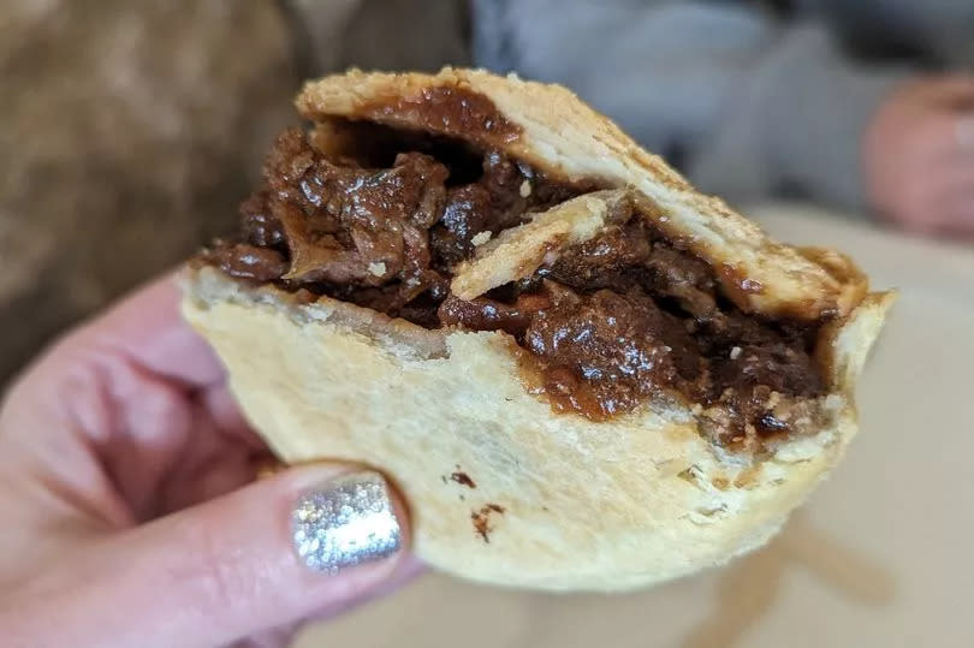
Report the depth value at the steak filling. A rough figure will do.
=> 15 cm.
